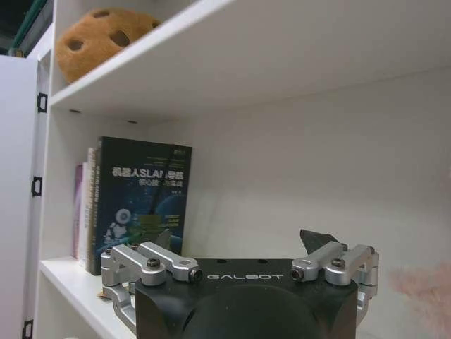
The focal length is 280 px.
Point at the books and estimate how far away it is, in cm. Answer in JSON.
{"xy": [137, 200], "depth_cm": 55.4}
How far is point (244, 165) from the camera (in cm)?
50.3
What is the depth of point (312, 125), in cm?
41.1
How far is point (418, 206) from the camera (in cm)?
31.3
